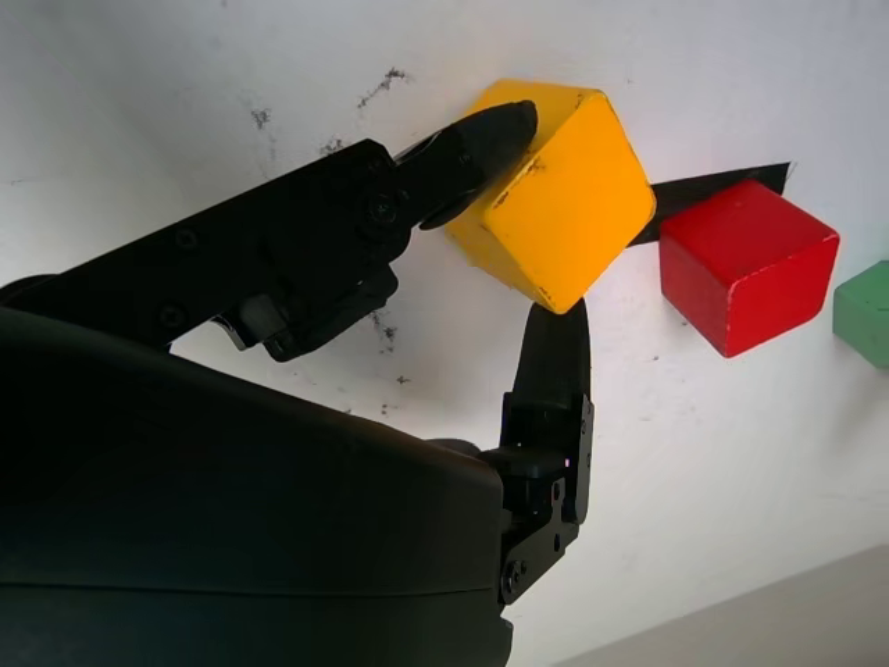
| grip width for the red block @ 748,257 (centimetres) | 6.9 |
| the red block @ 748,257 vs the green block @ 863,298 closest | red block |
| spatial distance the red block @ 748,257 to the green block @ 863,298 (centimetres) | 13.4 |
